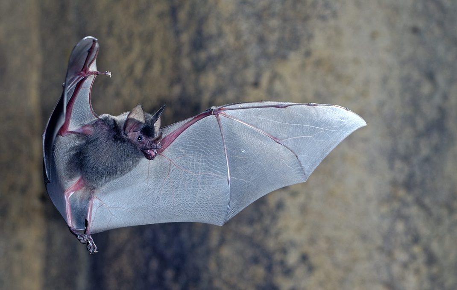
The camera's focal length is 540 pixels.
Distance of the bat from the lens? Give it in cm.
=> about 33.4 centimetres
